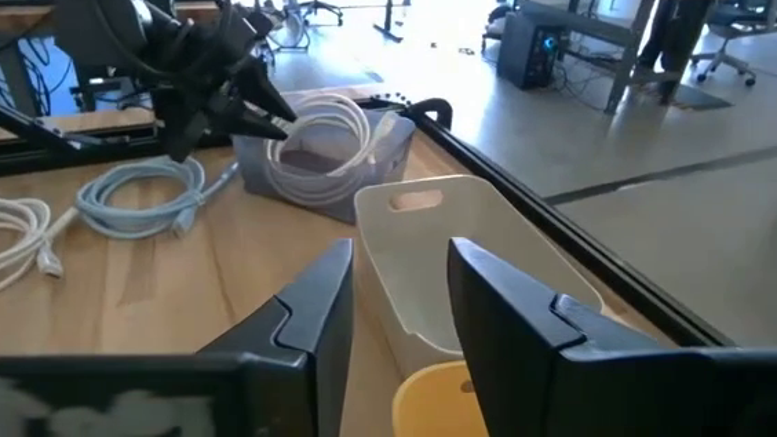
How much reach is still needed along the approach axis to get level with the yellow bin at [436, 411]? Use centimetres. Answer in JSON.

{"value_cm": 11.1}

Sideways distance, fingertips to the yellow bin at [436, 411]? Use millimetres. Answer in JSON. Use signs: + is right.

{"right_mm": 31}

